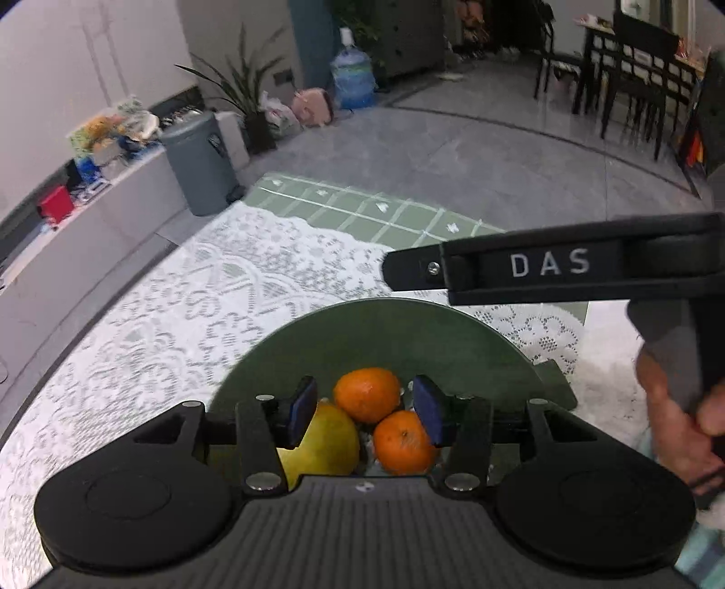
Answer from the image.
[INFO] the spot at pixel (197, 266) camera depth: 397 millimetres
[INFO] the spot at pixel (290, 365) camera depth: 215 millimetres
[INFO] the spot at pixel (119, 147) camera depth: 1096 millimetres
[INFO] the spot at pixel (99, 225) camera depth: 1044 millimetres
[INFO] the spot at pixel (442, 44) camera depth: 2538 millimetres
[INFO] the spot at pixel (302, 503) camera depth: 54 millimetres
